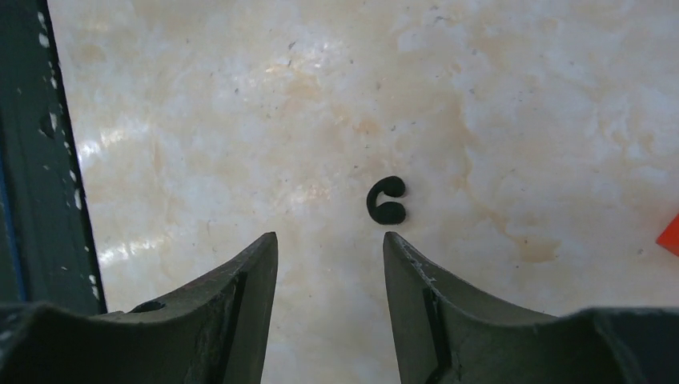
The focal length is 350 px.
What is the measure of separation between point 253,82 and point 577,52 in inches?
7.26

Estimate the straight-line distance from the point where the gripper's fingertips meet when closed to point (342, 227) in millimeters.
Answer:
56

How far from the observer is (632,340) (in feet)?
0.106

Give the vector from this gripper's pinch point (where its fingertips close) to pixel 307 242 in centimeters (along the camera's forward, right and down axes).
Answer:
(6.0, -1.5, 0.9)

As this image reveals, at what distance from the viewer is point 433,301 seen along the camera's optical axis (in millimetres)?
80

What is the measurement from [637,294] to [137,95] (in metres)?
0.321

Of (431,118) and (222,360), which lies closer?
(222,360)

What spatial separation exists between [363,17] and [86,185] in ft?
0.737

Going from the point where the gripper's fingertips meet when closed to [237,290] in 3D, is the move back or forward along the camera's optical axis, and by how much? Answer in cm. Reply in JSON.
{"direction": "back", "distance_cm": 6.1}

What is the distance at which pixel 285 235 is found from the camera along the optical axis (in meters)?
0.213

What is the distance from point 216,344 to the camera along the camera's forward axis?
72 mm

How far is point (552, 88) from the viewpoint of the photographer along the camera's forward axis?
0.181m

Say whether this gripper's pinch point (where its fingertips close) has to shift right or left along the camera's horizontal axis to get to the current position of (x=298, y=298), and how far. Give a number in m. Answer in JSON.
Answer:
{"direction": "left", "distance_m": 0.021}

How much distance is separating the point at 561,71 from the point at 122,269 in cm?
29.8

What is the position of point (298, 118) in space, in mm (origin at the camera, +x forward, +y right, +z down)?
(213, -25, -46)

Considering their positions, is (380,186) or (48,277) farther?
(48,277)

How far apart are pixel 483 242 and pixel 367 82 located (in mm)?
112

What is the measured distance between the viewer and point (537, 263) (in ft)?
0.592

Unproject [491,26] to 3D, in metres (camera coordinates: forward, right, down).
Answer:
(0.189, 0.084, -0.093)

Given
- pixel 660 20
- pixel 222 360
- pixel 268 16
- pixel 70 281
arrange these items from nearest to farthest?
pixel 222 360 → pixel 660 20 → pixel 268 16 → pixel 70 281

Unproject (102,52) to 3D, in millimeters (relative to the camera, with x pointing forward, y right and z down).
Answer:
(249, -173, -103)

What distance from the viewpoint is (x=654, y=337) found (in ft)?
0.107

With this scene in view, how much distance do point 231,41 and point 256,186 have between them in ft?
0.320

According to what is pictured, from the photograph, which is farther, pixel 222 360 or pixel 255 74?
pixel 255 74

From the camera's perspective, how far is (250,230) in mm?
218

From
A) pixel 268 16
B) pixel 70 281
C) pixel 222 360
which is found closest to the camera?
pixel 222 360

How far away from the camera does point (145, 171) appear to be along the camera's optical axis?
237 mm
